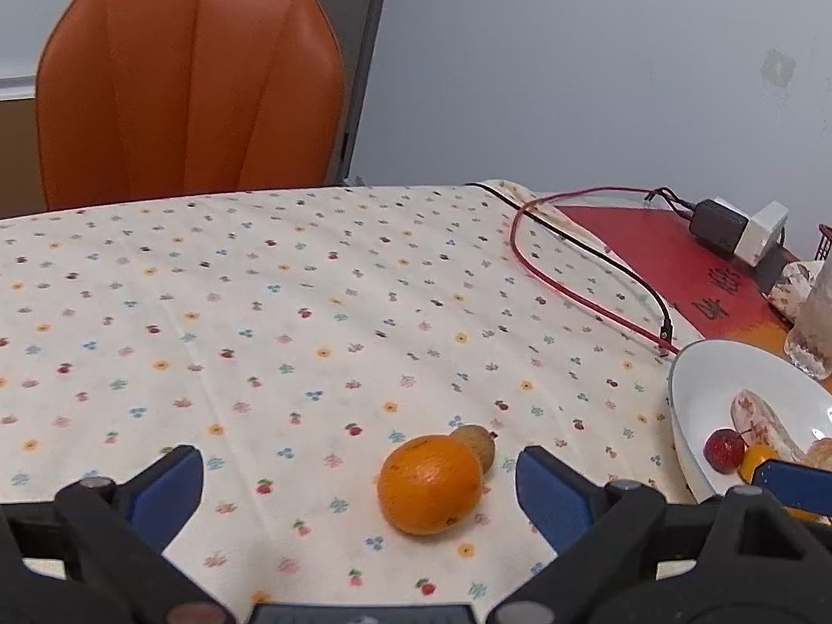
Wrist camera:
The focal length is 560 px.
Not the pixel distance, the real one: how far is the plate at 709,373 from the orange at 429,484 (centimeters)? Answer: roughly 23.3 cm
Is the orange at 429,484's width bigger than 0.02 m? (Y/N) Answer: Y
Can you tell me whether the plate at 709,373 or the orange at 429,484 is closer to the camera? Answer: the orange
